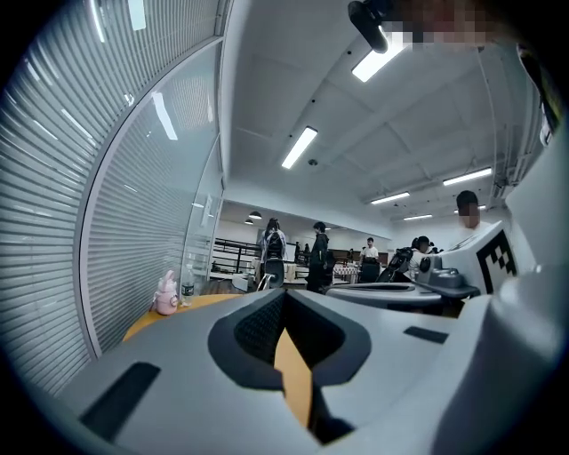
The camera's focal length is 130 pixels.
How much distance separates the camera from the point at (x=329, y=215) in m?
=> Maybe 4.53 meters.
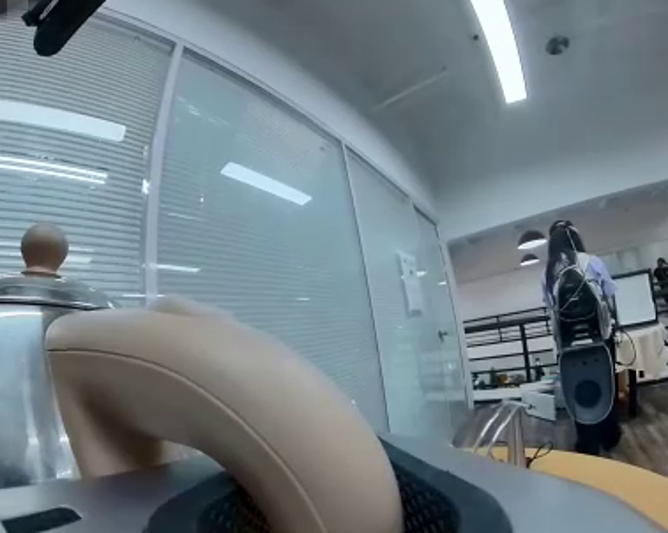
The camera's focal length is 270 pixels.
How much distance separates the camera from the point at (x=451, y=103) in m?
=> Maybe 2.75 meters.
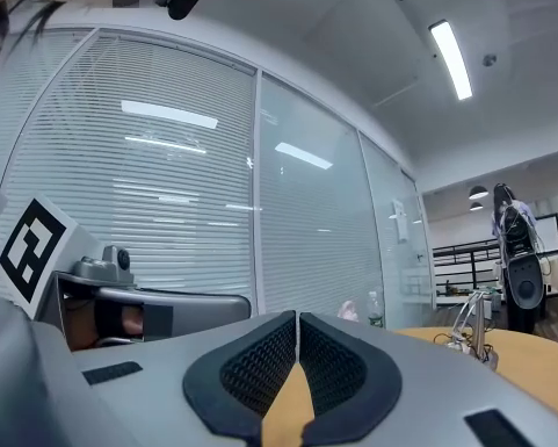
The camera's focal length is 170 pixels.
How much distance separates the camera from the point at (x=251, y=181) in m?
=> Maybe 0.79 meters.
